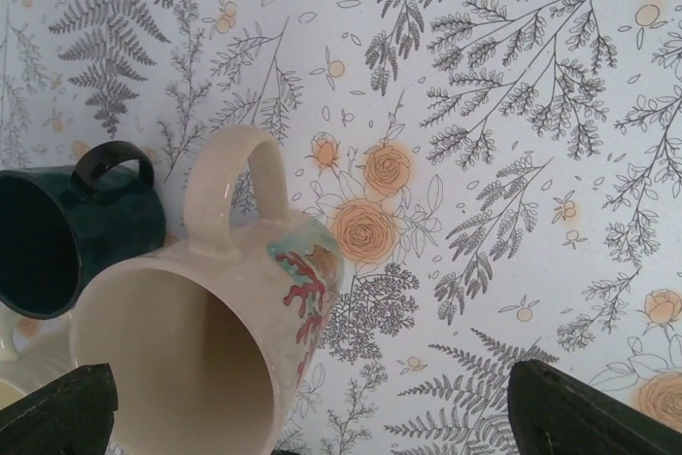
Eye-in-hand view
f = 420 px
The lateral and vertical move bringing the gripper in line with the handle seen at (240, 143) is 0.025 meters to the left and 0.036 meters up.
Projected onto the approach axis, the distance from the fingertips to the cream mug seen at (200, 316) comes to 0.112 meters.
Compared with the fingertips, the cream mug seen at (200, 316) sits off to the side by 0.057 meters to the left.
The gap between the jaw tips and the dark mug seen at (40, 218) is about 0.257 meters.
